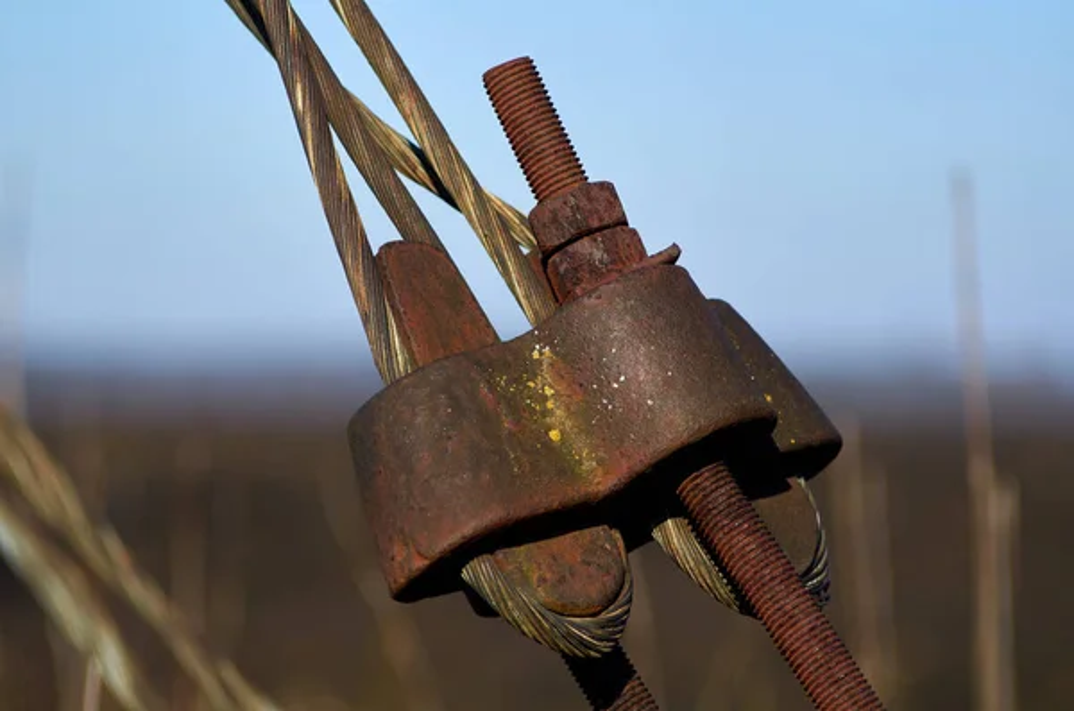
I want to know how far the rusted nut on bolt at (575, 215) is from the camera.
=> approx. 95 centimeters
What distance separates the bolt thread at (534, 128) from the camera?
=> approx. 96 centimeters
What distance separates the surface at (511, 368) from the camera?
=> approx. 92 centimeters
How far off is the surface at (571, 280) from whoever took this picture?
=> approx. 96 centimeters
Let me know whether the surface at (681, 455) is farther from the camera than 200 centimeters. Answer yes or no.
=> no
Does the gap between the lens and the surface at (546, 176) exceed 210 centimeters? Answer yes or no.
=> no
